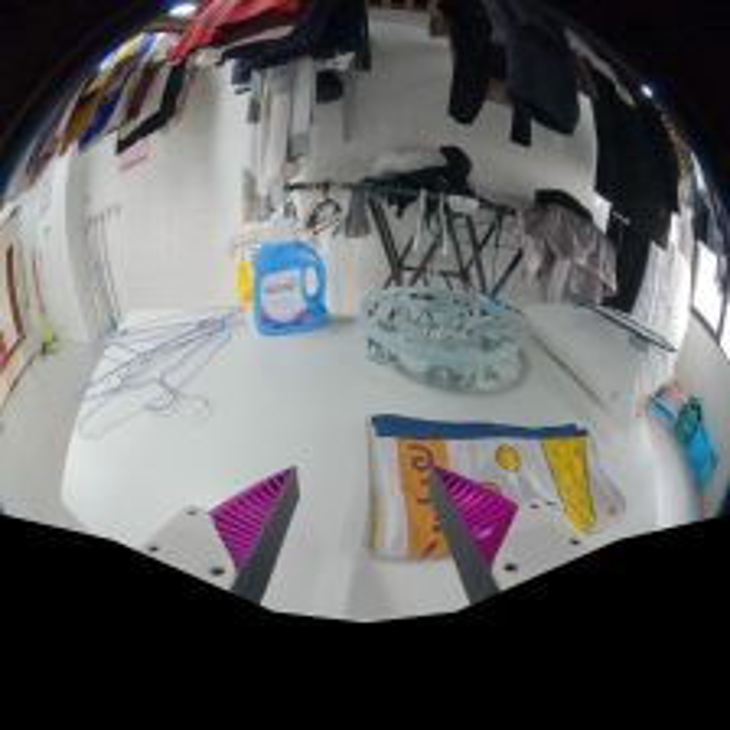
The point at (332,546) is 0.000 m above the table.
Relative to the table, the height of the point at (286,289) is 0.094 m.
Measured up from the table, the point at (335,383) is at 0.000 m.
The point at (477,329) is 0.042 m above the table.
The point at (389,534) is 0.024 m above the table.
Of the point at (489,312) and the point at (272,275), the point at (489,312) is lower.
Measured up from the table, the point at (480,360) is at 0.064 m.
